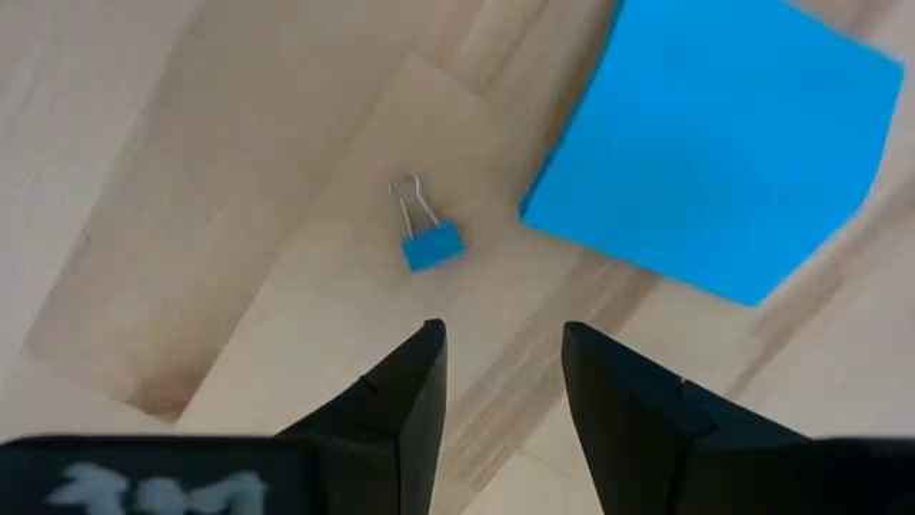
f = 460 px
Is the small blue binder clip @ column 428, row 245 found on the right side of the jaws from the camera's view? Return JSON.
Answer: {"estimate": false}
